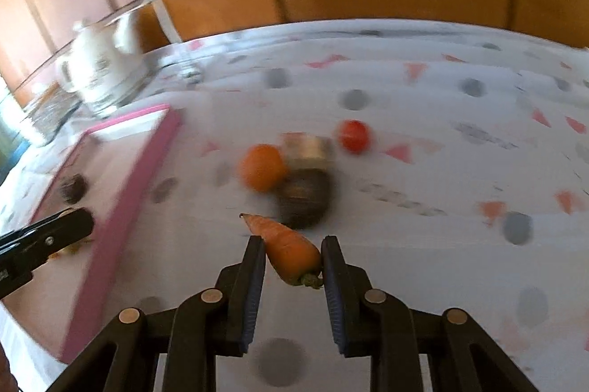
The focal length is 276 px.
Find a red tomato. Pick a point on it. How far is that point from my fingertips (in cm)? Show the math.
Where the fingertips would meet: at (293, 245), depth ~ 12.9 cm
Red tomato: at (353, 136), depth ~ 22.5 cm
Forward = object depth - fingertip depth = 22.5 - 12.9 = 9.6 cm
Right of the fingertips ~ 5.1 cm
Down from the fingertips ~ -6.5 cm
Straight-line distance = sqrt(forward**2 + right**2 + down**2) = sqrt(9.6**2 + 5.1**2 + (-6.5)**2) = 12.7 cm
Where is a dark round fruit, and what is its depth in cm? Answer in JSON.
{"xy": [302, 200], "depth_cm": 18.5}
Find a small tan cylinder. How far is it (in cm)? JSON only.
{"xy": [308, 149], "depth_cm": 21.0}
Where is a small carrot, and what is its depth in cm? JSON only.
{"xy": [287, 244], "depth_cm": 11.5}
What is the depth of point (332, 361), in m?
0.128
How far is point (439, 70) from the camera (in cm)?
25.8
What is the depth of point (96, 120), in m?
0.439
